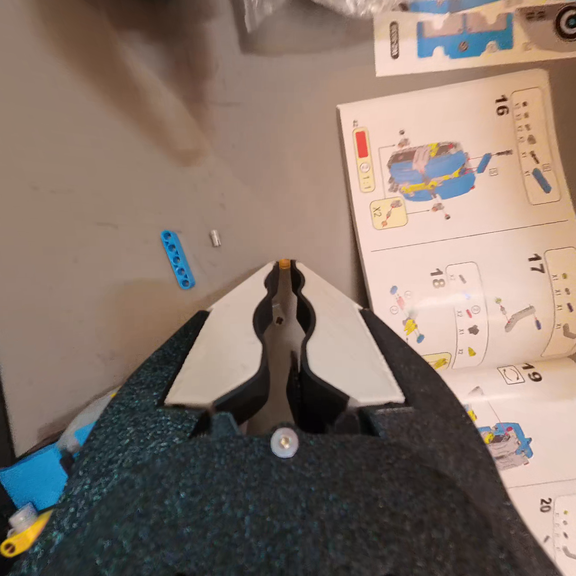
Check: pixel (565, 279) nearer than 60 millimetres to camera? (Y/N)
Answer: N
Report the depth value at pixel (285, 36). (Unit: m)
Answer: 0.151 metres
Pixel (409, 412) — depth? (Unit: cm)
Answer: 6.1 centimetres
